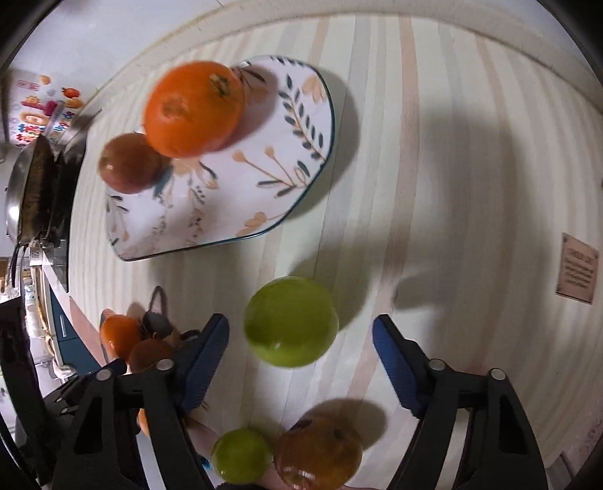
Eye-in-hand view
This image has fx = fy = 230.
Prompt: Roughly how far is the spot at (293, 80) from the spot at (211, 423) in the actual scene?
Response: 33.2 centimetres

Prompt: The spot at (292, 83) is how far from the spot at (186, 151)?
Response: 9.4 centimetres

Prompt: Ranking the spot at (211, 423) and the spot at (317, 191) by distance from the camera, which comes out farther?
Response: The spot at (211, 423)

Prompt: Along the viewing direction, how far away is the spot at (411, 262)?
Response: 13.5 centimetres

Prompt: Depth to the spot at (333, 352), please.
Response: 15.2 centimetres

